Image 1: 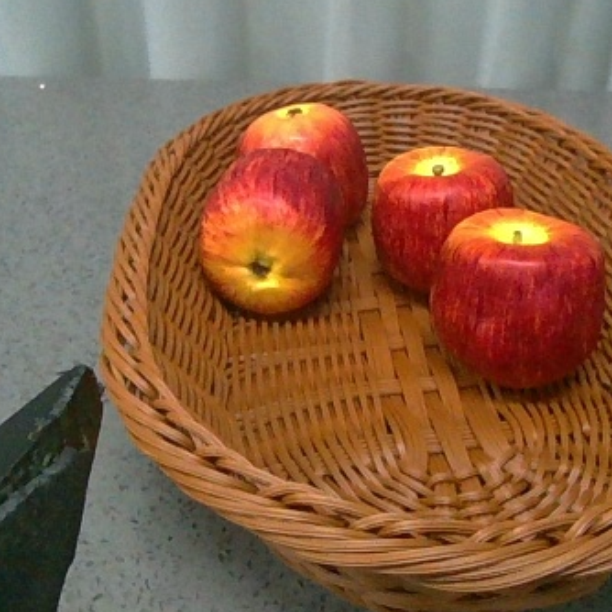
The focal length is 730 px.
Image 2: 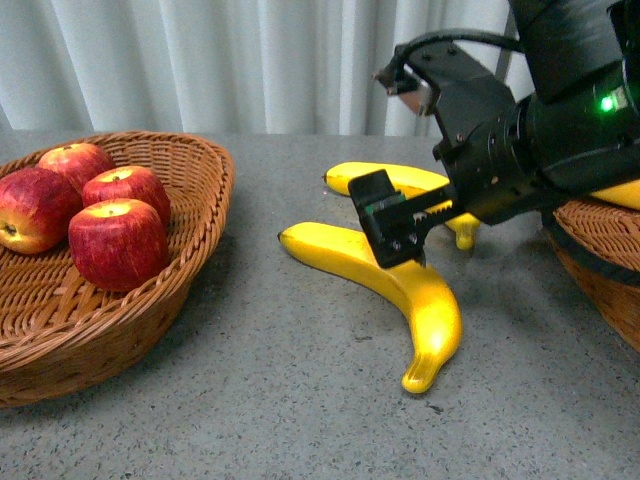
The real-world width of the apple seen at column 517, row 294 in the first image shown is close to 2.6 inches.
